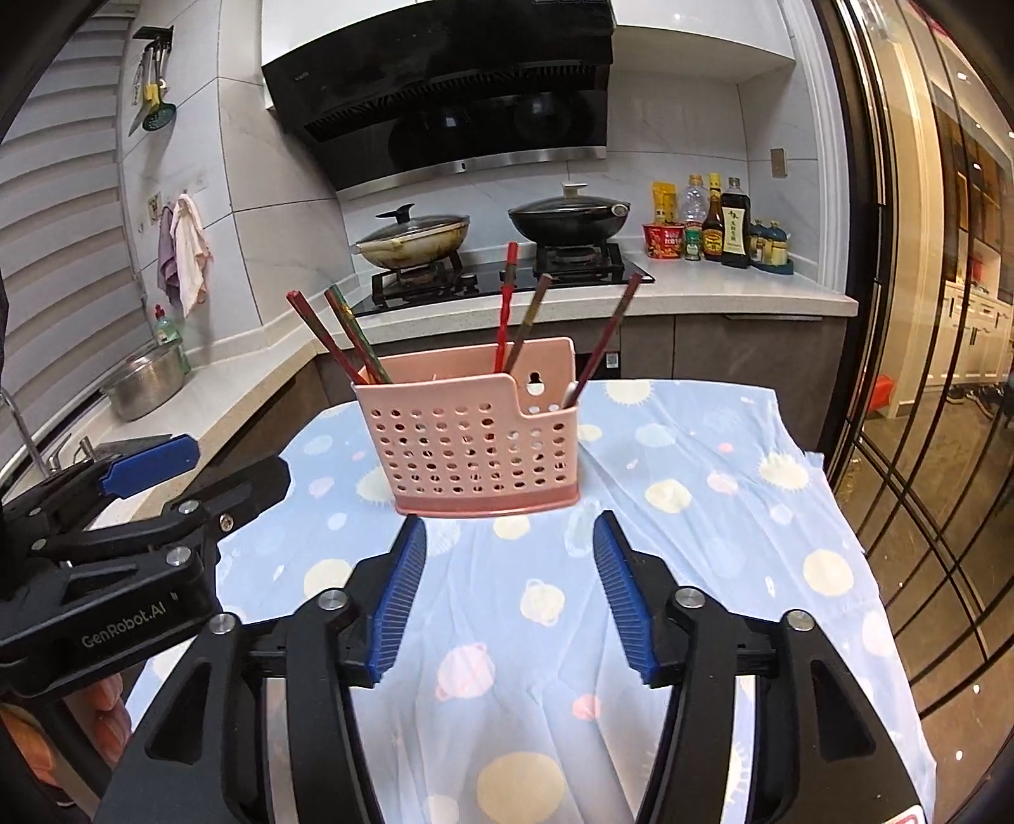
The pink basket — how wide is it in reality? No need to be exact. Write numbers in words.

one hundred seventy-eight millimetres

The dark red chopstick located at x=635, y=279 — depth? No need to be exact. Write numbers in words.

two hundred sixty-five millimetres

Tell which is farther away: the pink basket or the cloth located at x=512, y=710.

the pink basket

